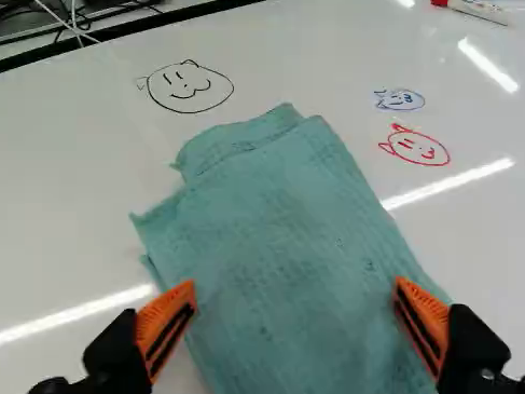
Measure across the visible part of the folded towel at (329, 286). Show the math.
Real size ≈ 17.2 cm
Opposite edges: (189, 353), (408, 249)
Size in the image = √((408 − 189)² + (353 − 249)²) = 242 px
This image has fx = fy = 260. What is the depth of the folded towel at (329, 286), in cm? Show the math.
Depth = focal length × real size ÷ size in the image = 260 × 17.2 ÷ 242 = 18.5 cm
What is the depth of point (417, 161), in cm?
24.9
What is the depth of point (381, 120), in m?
0.28
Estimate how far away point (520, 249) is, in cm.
20.3
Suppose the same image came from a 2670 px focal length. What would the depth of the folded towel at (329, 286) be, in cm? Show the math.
Depth = focal length × real size ÷ size in the image = 2670 × 17.2 ÷ 242 = 189.8 cm
